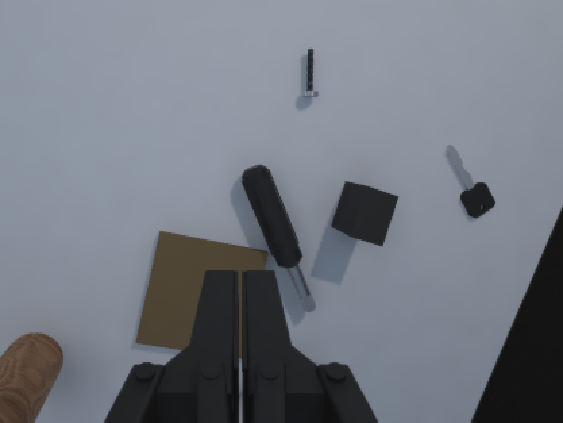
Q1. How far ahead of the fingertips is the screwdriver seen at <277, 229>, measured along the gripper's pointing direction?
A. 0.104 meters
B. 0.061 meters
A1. A. 0.104 meters

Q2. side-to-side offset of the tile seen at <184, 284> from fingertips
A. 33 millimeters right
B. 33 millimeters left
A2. B. 33 millimeters left

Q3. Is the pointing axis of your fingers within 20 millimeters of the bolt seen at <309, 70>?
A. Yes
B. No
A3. B. No

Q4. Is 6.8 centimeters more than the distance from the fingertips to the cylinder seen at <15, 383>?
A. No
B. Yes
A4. A. No

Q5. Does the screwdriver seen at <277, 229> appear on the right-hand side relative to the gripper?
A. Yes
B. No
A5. A. Yes

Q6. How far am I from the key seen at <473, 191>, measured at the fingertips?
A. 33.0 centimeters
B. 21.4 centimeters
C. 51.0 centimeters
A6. B. 21.4 centimeters

